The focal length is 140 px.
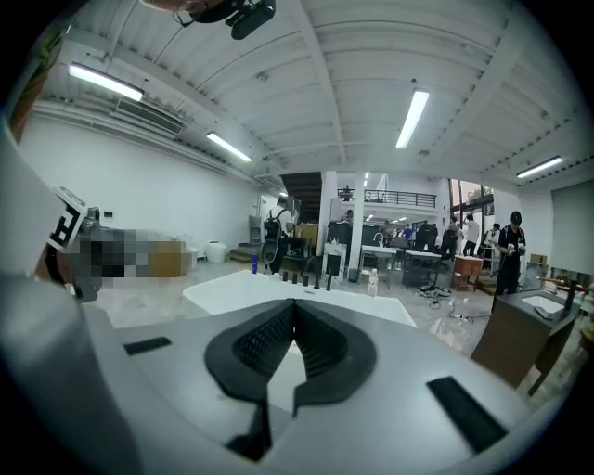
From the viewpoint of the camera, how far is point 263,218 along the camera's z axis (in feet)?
16.054

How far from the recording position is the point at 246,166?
3343 millimetres

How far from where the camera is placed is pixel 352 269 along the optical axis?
2831 millimetres

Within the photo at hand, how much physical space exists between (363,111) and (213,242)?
3912mm

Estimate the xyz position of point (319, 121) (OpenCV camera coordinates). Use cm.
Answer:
(33.8, -171.1, 179.5)

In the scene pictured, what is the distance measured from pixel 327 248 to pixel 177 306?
8.013 feet

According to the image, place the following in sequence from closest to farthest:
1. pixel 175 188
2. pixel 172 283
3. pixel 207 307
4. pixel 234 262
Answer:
1. pixel 207 307
2. pixel 172 283
3. pixel 175 188
4. pixel 234 262

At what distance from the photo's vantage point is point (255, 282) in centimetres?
111.3

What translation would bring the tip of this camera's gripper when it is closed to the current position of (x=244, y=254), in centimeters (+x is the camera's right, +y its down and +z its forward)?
(-142.3, 50.8, 352.1)

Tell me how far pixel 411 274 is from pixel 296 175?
3629mm

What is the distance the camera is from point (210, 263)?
2.872 m

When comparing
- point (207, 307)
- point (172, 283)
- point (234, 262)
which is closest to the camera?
point (207, 307)

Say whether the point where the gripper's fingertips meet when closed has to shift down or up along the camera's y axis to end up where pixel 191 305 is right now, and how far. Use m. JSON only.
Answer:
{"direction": "down", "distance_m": 0.384}

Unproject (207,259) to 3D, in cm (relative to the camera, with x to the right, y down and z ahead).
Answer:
(-219.5, 62.0, 304.9)

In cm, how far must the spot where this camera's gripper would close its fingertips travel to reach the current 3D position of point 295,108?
231.0

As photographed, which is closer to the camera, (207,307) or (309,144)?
(207,307)

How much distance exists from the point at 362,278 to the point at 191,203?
411.1 cm

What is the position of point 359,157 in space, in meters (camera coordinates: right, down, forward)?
(1.292, -1.599, 2.572)

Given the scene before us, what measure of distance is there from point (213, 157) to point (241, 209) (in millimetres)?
1690

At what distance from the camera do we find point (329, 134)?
80.65 inches

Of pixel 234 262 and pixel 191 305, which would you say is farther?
pixel 234 262

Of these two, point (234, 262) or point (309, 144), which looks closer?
point (309, 144)

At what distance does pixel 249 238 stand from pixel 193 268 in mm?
2237

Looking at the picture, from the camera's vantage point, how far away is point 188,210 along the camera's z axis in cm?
265.2

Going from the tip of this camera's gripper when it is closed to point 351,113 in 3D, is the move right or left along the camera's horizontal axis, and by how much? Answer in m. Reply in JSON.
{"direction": "right", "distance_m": 0.747}

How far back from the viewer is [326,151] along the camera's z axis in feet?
8.557

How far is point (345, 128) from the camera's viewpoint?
6.010ft
